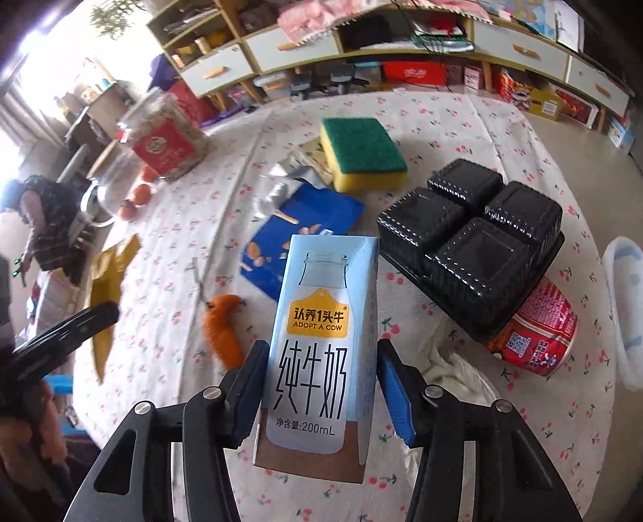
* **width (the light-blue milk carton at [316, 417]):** 4.6 cm.
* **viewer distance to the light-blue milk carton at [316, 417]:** 8.9 cm.
